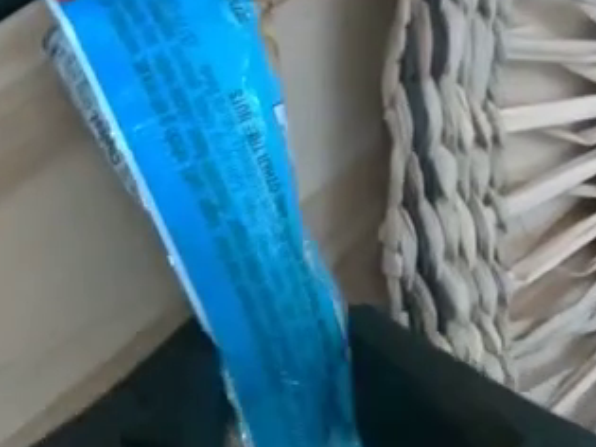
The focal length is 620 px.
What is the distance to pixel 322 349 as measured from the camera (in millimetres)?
97

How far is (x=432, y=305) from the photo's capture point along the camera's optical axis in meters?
0.128

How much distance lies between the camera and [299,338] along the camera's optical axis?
0.312ft

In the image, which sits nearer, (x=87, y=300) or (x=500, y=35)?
(x=87, y=300)

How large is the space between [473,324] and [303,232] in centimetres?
5.6

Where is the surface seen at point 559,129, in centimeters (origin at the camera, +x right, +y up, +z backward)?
(5.6, 2.0, -13.9)

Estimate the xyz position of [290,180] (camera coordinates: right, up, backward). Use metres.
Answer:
(-0.001, 0.007, -0.095)

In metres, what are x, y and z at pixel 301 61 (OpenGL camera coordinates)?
(0.000, 0.031, -0.120)

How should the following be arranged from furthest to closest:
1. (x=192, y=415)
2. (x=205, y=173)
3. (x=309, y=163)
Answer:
(x=309, y=163) > (x=205, y=173) > (x=192, y=415)

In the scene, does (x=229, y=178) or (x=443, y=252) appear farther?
(x=443, y=252)

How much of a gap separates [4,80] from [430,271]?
0.285 feet

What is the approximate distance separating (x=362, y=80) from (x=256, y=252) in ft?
0.168

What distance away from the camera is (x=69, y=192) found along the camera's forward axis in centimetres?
10.1

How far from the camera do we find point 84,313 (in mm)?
104

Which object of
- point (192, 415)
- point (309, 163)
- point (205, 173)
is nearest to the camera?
point (192, 415)

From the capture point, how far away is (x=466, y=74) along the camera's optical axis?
5.04 inches

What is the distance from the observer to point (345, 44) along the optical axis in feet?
0.400

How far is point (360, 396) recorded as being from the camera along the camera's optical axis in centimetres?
9.6

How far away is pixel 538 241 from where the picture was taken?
5.49 inches

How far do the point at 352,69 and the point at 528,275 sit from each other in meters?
0.058

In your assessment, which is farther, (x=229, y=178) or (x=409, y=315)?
(x=409, y=315)

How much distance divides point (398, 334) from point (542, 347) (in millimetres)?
63

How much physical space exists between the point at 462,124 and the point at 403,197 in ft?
0.065
